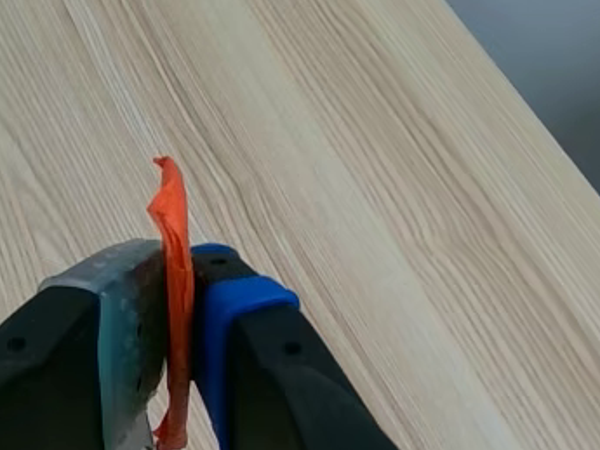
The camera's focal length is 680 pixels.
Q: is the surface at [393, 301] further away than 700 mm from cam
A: No
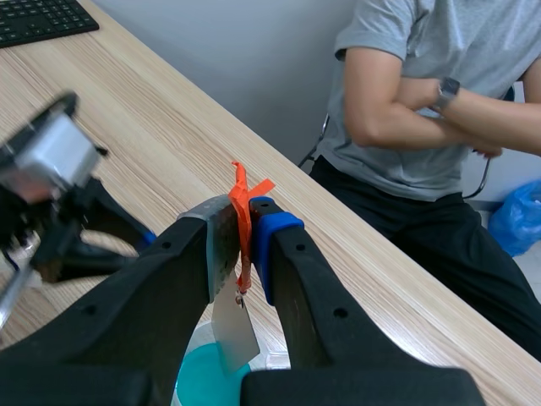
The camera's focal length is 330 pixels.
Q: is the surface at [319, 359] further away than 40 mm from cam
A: Yes
